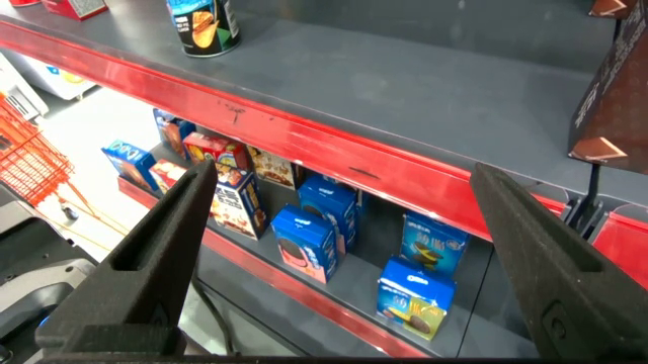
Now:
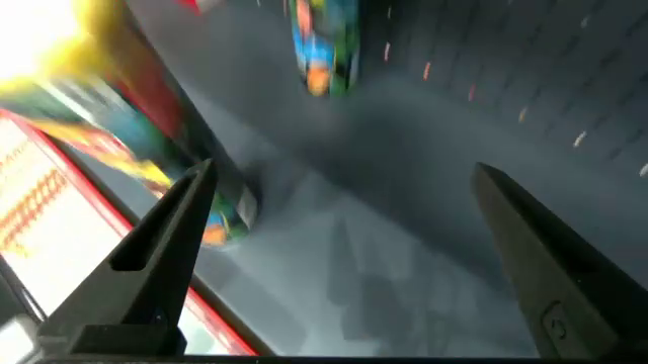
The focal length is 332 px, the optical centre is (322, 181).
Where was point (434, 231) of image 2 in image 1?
[377, 27]
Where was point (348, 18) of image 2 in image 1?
out of view
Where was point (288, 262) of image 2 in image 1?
[261, 55]
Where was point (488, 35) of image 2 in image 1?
out of view
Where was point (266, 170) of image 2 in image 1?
[240, 22]
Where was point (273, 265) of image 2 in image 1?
[250, 58]
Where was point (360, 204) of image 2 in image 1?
[318, 25]
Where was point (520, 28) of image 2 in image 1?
out of view
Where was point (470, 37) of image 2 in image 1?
out of view
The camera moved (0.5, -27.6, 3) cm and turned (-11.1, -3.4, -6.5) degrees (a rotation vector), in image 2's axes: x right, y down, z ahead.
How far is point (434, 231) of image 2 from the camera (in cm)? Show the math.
Same point in image 1: (377, 27)
Lens distortion: small
Corrected for the turn = (377, 27) rotated by (11.1, 3.4, 6.5) degrees = (429, -53)
Shift in y = -53 - 231 = -284 px
Pixels from centre = -53 - 181 = -234 px
Depth = (focal length · move down - pixels from centre · move ahead) / shift = (332 · (-27.6) - (-234) · 3) / (-284) = (-9163.2 - (-702)) / (-284) = -8461.2 / (-284) = 29.8 cm
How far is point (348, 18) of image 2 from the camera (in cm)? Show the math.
Same point in image 1: out of view, so can't triangulate
Estimated depth ≈ 28.5 cm
